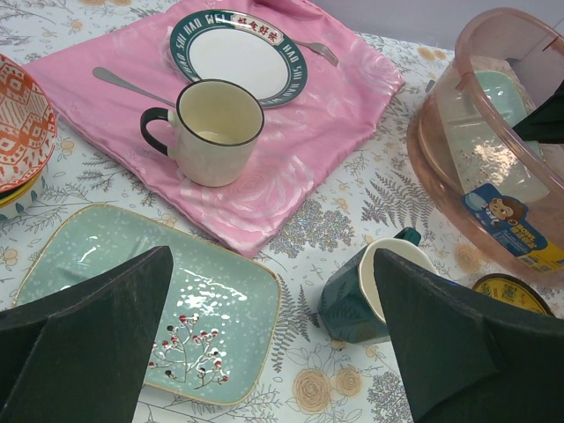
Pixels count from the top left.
If the photo were rotated 180 degrees, would the dark mug seen at (352, 300) be to the left or right of the cream mug seen at (216, 132)?
left
Suppose the dark mug seen at (352, 300) is dragged straight away from the cream mug seen at (216, 132). Which way does it move in the camera's view, left or right?
right
